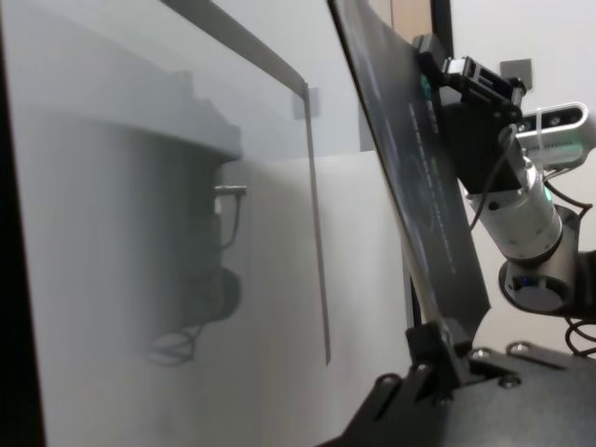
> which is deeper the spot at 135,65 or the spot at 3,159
spot at 135,65
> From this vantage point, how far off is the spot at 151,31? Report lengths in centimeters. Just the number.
21.1
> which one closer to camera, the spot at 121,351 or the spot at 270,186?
spot at 121,351
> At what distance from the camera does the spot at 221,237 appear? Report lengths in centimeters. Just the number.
26.2
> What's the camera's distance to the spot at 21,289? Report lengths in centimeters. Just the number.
14.3
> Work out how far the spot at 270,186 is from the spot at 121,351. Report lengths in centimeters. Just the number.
17.3
